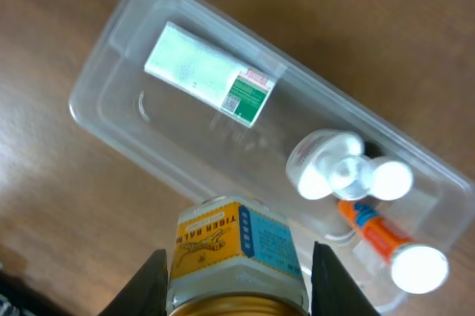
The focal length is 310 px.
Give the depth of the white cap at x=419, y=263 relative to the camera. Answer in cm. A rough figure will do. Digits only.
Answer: 20
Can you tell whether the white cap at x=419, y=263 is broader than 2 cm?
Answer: Yep
